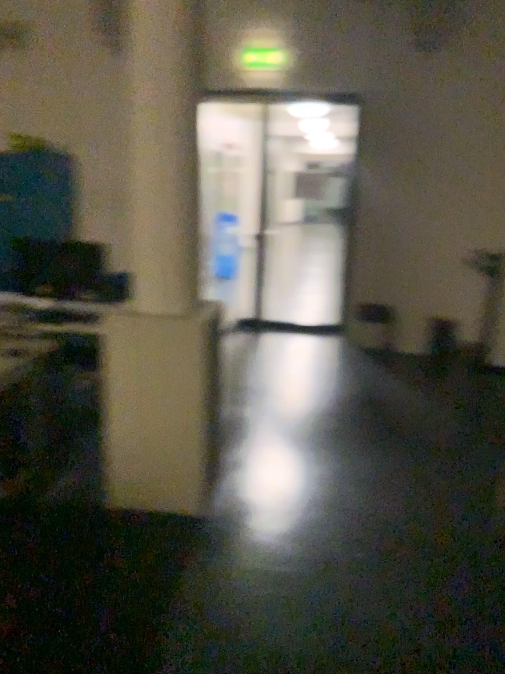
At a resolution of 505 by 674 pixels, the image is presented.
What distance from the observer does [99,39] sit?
7.85 feet

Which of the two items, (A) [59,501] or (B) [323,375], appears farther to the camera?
(B) [323,375]

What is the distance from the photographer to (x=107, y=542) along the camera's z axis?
2599mm

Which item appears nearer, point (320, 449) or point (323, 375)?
point (320, 449)

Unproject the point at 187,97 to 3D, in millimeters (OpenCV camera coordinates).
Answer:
(-278, -1019, 2496)

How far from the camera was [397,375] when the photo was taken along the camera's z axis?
16.1 feet

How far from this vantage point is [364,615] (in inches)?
86.5

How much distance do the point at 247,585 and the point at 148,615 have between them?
0.40 metres

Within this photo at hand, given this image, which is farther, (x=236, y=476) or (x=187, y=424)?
(x=236, y=476)

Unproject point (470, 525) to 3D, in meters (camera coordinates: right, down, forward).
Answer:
(1.03, 0.89, 2.80)

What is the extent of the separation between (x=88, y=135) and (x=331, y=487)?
81.5 inches

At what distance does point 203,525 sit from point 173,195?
1505 millimetres

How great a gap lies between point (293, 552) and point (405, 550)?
49 centimetres

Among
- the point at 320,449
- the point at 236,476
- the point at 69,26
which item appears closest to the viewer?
the point at 69,26

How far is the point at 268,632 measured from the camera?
211cm

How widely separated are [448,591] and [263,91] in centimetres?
218

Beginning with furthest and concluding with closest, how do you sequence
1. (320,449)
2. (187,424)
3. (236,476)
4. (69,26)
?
(320,449) → (236,476) → (187,424) → (69,26)

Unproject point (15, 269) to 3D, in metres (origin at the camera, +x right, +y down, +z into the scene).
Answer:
(-1.21, -0.35, 3.00)

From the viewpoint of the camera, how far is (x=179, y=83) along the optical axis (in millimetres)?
2474

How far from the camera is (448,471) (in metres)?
3.32

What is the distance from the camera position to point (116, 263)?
103 inches

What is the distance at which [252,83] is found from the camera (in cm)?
248

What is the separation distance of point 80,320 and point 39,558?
1.32 m
